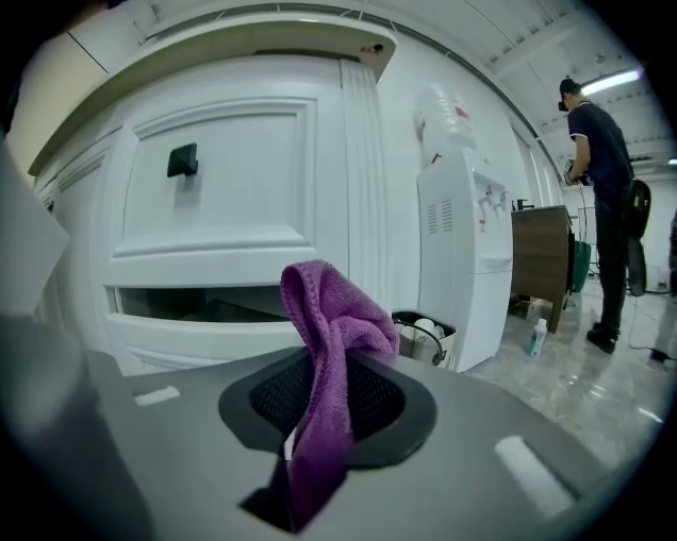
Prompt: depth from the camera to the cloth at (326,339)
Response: 89 millimeters.

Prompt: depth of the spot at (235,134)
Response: 112 millimeters.

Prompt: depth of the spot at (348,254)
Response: 149 millimeters.

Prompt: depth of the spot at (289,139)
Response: 126 millimeters.

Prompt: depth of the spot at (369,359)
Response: 81 millimeters.

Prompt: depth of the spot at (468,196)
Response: 418 millimeters.

